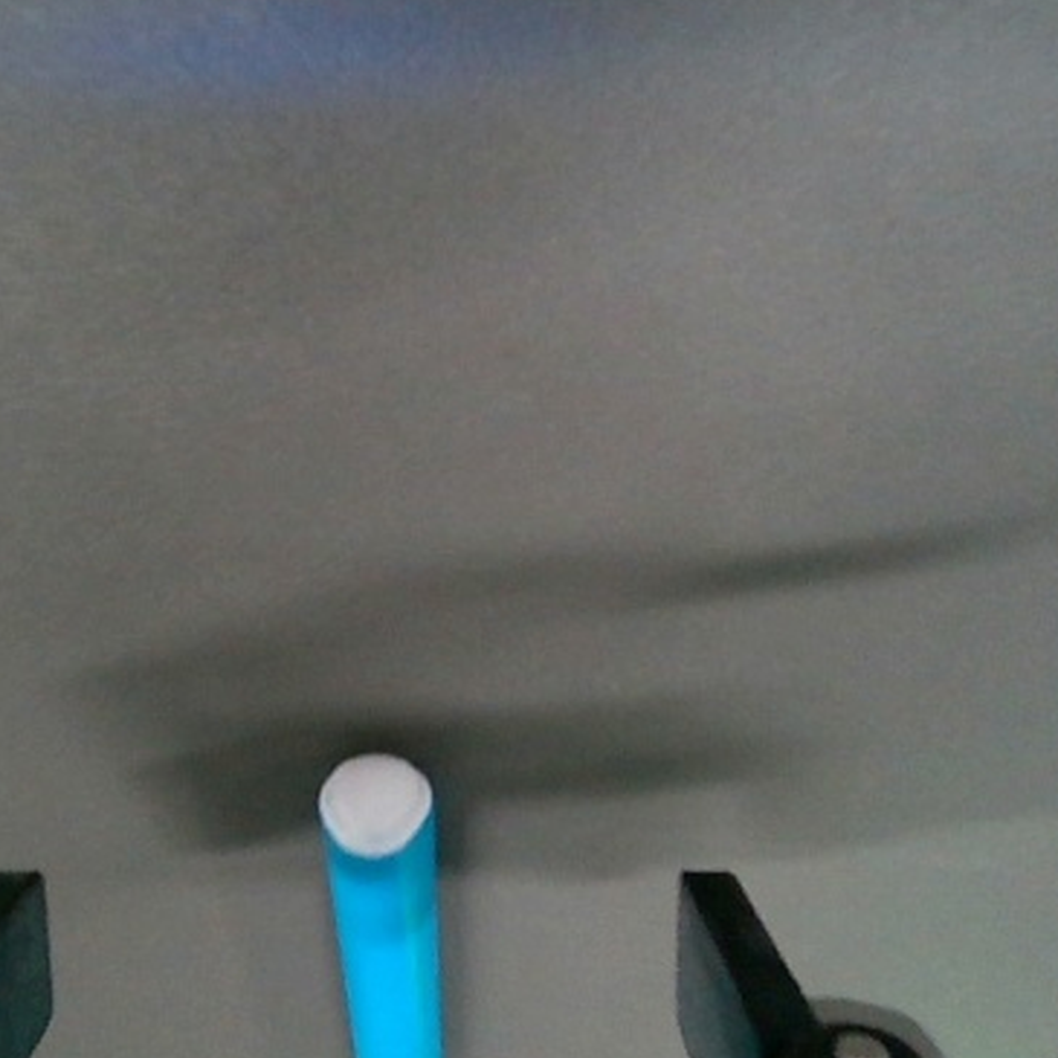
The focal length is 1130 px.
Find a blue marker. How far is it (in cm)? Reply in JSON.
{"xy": [378, 798], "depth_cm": 14.3}
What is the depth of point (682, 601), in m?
0.132
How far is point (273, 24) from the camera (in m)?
0.091
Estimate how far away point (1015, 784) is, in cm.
15.3
